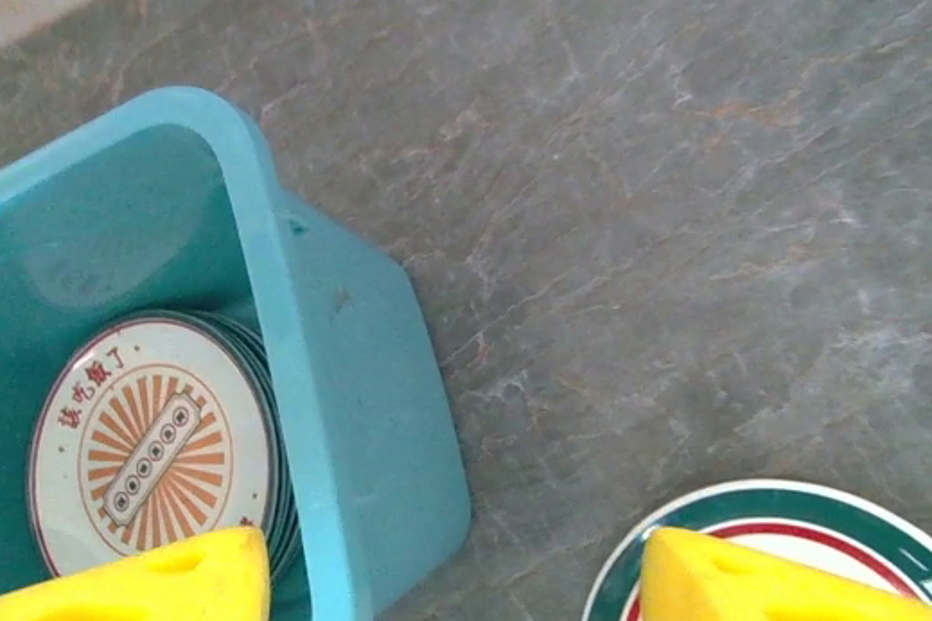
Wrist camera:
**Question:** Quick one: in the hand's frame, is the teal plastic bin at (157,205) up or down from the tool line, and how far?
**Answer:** 27 mm down

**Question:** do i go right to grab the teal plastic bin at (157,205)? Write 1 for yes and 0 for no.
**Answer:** 0

